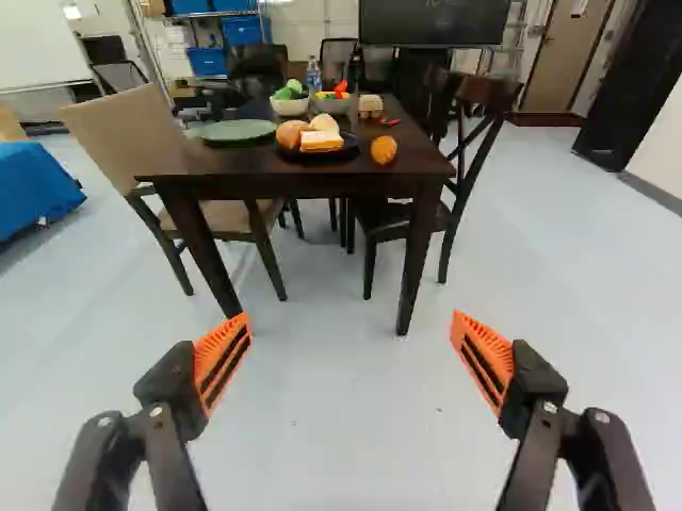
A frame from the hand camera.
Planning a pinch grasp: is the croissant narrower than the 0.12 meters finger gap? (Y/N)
Y
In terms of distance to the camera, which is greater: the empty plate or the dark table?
the empty plate
